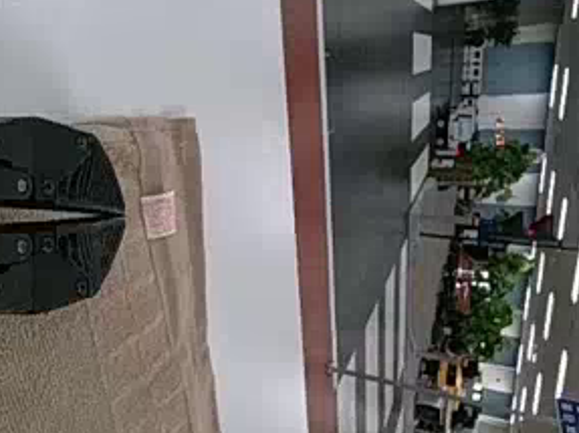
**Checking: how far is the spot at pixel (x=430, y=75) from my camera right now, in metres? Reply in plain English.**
It's about 7.53 metres away.

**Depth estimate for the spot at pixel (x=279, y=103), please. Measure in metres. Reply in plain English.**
Looks like 0.45 metres.

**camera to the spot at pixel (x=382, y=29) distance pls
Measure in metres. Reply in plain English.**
The camera is 4.32 metres from the spot at pixel (x=382, y=29).

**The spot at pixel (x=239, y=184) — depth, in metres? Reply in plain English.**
Looks like 0.39 metres.

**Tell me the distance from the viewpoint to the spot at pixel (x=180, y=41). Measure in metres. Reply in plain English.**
Looks like 0.31 metres.

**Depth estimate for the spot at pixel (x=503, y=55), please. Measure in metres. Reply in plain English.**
Around 13.50 metres.

